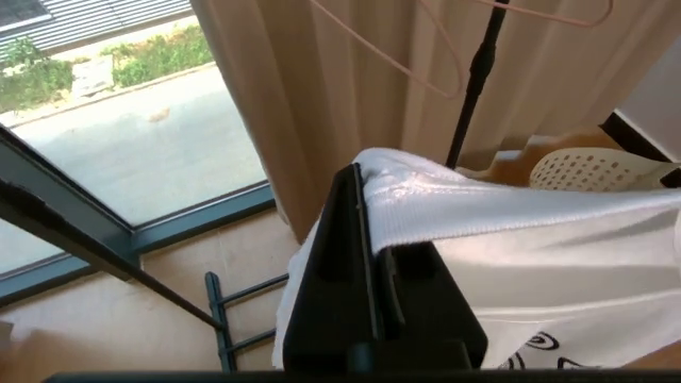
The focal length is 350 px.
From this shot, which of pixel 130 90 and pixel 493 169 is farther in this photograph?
pixel 493 169

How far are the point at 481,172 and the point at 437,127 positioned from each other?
442mm

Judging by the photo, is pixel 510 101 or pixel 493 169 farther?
pixel 493 169

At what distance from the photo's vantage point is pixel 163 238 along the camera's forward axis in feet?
4.34

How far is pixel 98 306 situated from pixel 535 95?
173.7 cm

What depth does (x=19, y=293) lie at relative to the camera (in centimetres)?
125.7

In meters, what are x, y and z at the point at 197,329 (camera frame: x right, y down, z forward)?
(-0.497, 0.486, 1.235)

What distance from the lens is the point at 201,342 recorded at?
3.982 feet

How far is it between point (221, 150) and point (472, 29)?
2.713ft

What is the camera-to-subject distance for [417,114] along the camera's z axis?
104.5cm

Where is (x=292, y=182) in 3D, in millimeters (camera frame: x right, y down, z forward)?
(-135, -30, 1044)

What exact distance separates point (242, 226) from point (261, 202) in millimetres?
133

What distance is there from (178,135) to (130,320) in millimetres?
725

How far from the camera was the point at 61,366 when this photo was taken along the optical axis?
1.19 m

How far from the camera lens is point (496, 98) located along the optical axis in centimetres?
111.2

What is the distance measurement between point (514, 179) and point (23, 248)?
1.82 metres

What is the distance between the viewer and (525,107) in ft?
3.98

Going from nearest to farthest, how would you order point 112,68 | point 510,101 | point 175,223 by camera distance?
point 112,68 < point 510,101 < point 175,223

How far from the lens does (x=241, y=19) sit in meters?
0.63

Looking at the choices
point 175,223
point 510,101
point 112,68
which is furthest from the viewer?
point 175,223

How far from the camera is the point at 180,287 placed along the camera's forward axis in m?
1.30

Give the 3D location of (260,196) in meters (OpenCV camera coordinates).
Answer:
(-0.304, 0.015, 1.377)

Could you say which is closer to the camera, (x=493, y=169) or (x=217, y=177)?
(x=217, y=177)
